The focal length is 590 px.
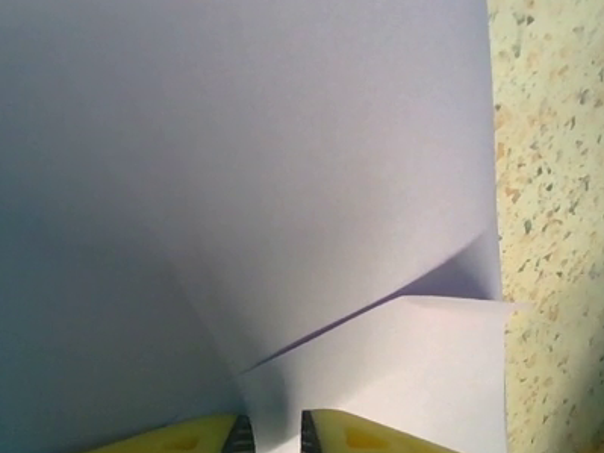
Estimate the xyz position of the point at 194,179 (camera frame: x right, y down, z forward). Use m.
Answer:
(-0.014, -0.006, 0.073)

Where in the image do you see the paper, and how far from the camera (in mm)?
[80, 161], 64 mm

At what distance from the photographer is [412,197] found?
0.098 meters

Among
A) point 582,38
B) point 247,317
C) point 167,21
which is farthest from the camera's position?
point 582,38

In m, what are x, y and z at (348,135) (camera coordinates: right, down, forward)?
(0.007, -0.013, 0.086)

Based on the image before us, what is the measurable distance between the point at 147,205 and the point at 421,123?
0.046 m

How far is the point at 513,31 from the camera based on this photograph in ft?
0.326

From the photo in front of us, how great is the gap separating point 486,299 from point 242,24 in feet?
0.252

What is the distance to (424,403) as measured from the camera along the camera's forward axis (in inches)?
4.71

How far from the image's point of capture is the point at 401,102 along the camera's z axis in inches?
3.53

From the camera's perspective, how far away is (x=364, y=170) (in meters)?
0.090

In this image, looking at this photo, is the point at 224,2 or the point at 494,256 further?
the point at 494,256

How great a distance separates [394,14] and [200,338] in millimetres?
53

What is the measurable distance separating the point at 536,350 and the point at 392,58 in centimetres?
8.5

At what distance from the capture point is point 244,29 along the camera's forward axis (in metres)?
0.071

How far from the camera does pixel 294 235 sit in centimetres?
8.6

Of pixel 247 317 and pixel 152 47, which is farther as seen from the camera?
pixel 247 317

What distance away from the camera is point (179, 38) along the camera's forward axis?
0.066 metres
